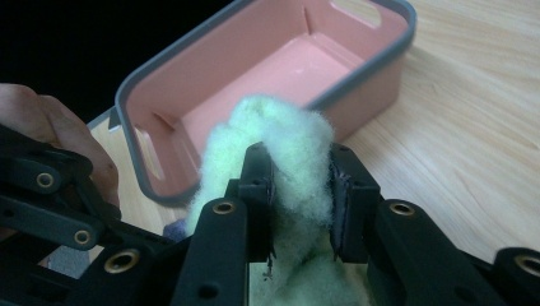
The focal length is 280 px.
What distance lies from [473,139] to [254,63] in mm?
266

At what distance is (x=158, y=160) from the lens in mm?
294

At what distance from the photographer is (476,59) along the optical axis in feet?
0.93

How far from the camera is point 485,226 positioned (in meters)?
0.21

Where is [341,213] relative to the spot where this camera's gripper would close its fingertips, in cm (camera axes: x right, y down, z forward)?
(1.2, 1.1, -3.3)

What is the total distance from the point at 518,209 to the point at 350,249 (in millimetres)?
208

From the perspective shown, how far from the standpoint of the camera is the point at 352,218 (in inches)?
3.01

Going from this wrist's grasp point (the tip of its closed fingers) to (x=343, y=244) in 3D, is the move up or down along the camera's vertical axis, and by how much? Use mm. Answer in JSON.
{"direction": "down", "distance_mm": 19}

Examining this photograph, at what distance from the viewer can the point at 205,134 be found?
35.0 centimetres

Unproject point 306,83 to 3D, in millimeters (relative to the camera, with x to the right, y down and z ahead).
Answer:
(45, -84, 337)

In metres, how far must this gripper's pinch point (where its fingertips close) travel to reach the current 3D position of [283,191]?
0.03

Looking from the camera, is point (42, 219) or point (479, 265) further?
point (42, 219)

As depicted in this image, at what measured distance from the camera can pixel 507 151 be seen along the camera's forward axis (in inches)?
8.99

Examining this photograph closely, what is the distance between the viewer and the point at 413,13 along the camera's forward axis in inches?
8.61

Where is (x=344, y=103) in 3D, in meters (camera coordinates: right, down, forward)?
(0.063, -0.041, 0.231)

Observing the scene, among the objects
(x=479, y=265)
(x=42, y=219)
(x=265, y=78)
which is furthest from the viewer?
(x=265, y=78)

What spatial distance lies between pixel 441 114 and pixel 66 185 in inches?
11.55

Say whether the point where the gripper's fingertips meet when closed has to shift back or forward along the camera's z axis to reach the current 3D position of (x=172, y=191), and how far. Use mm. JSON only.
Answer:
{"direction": "forward", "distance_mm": 147}

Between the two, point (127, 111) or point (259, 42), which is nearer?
point (127, 111)

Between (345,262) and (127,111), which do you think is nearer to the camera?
(345,262)

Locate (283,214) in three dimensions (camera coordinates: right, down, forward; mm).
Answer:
(4, 19, 86)

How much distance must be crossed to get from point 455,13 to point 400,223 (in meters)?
0.36

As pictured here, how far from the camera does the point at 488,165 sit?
228 mm

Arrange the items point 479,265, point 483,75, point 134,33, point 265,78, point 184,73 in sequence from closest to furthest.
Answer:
1. point 479,265
2. point 483,75
3. point 184,73
4. point 265,78
5. point 134,33

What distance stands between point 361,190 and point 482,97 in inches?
10.35

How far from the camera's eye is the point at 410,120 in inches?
10.66

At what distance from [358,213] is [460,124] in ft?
0.78
